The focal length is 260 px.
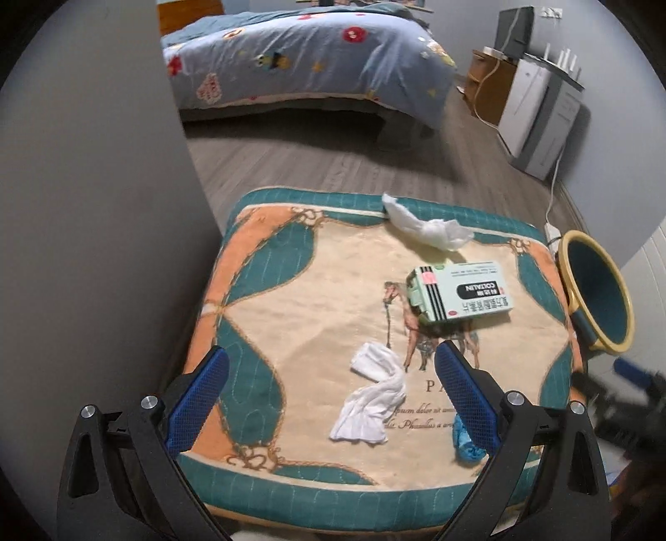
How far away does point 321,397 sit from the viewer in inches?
8.58

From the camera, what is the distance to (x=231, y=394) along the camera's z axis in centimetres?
21.0

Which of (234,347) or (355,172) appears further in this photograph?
(355,172)

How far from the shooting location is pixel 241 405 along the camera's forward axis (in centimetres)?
20.5

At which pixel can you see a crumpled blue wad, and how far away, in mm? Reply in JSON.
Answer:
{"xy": [466, 445], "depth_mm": 173}

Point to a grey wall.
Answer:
(92, 233)

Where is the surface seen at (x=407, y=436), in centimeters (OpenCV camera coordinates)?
(6.8, 15.0, 19.6)

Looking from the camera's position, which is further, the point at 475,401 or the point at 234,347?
the point at 234,347

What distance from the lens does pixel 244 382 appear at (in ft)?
0.72

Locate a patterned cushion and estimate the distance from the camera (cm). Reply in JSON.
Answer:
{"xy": [316, 300], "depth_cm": 27.4}

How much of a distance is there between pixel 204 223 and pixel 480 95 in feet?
5.73

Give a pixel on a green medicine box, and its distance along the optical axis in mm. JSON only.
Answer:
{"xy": [462, 298], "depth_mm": 259}

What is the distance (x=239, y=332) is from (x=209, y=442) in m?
0.12

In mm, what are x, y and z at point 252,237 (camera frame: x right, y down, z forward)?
(-103, -47, 309)

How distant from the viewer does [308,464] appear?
0.586ft

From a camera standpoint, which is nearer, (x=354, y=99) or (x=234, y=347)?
(x=234, y=347)

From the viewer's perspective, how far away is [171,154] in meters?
0.27

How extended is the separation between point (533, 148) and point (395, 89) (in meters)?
0.76

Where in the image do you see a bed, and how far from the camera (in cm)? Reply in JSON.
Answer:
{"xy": [300, 63], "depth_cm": 66.2}

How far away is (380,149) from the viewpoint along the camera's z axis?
874 mm

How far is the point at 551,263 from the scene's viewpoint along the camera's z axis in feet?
0.99

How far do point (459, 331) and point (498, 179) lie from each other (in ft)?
3.00
